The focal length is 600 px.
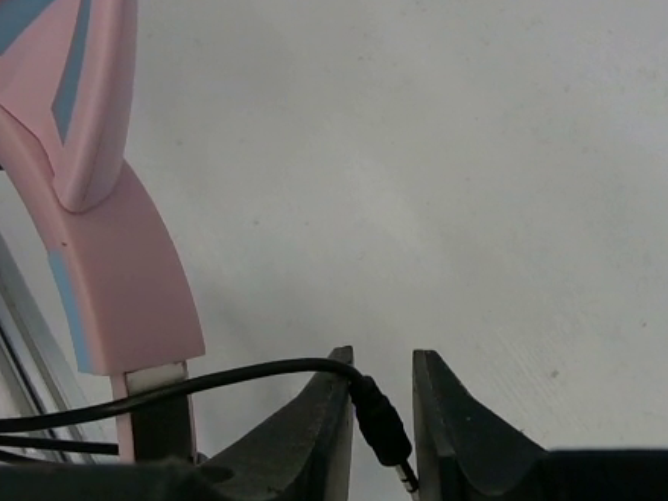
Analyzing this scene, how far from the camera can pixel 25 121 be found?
0.374ft

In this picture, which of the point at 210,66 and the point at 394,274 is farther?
the point at 210,66

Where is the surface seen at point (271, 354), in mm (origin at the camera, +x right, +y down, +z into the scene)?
(-41, 68, 399)

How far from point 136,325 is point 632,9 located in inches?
16.68

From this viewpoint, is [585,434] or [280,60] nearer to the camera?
[585,434]

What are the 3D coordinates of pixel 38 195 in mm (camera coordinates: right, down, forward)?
(-51, -9, 108)

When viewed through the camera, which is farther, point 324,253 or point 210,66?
point 210,66

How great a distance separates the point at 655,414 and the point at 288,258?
254 mm

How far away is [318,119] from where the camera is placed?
16.93 inches

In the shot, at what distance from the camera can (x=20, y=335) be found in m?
0.438

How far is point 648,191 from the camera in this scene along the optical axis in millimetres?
374

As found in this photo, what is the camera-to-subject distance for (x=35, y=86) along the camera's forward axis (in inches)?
4.49

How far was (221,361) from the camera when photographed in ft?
1.327

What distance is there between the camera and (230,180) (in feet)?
1.419

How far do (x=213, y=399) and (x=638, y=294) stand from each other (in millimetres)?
282

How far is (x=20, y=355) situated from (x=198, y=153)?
0.617ft

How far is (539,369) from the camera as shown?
0.363 meters

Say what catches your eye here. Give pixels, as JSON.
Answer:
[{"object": "black cable", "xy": [200, 386]}]
